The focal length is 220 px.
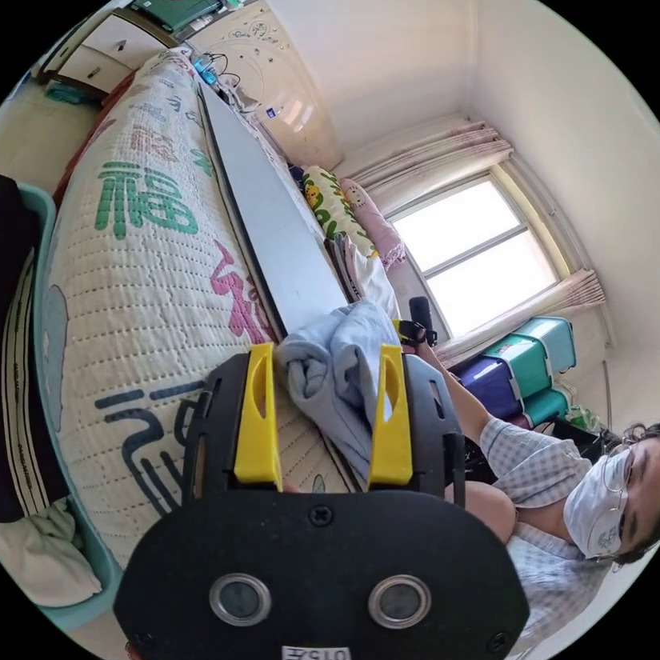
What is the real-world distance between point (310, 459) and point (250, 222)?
0.883 ft

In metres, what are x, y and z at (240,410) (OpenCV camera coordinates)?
(-0.034, 0.030, 0.078)

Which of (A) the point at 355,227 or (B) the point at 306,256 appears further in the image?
(A) the point at 355,227

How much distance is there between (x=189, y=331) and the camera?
11.5 cm

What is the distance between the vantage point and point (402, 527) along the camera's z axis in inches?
1.56

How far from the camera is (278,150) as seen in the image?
1509mm

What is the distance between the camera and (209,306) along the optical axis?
0.457 ft

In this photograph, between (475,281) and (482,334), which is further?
(475,281)

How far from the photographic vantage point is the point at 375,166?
192.0 cm

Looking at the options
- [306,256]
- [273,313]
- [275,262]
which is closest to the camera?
[273,313]

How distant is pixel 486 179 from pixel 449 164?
60.8 cm

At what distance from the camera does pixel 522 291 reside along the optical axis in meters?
1.756

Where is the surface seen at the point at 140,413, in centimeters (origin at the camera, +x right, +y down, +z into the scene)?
(-8.5, 3.6, 7.5)

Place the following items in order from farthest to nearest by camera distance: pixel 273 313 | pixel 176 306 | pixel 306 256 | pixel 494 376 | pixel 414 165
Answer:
pixel 414 165 > pixel 494 376 > pixel 306 256 > pixel 273 313 > pixel 176 306

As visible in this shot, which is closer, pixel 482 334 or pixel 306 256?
pixel 306 256

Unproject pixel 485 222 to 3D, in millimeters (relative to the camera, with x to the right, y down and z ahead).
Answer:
(1641, -1158, 1894)

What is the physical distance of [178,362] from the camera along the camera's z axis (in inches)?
3.99

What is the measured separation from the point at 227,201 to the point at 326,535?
327 millimetres

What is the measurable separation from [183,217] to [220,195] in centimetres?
12.6

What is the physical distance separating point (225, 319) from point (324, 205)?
1.574 m

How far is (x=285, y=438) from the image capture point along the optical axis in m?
0.142

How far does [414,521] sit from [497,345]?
1.984 metres

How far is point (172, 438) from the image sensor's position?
3.17 inches
